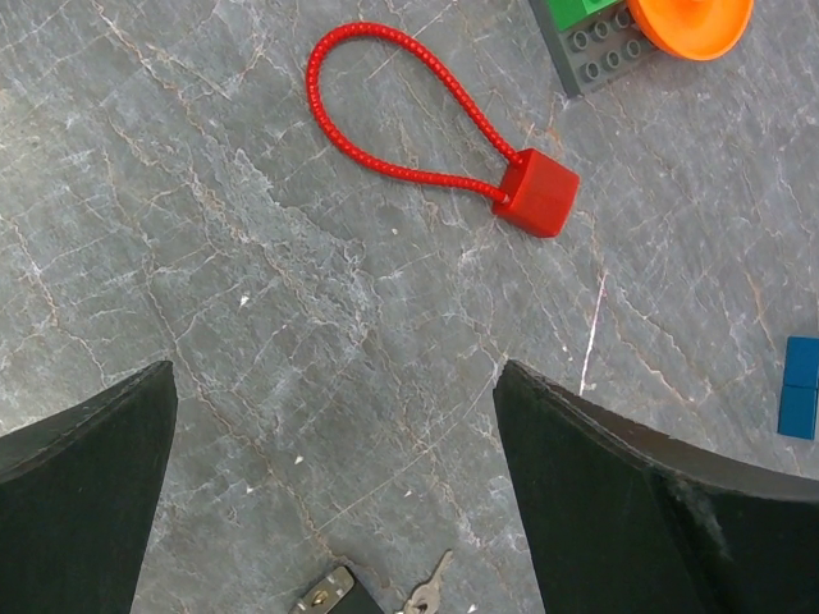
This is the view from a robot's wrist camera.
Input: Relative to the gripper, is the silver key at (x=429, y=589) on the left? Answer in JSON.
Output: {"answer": false}
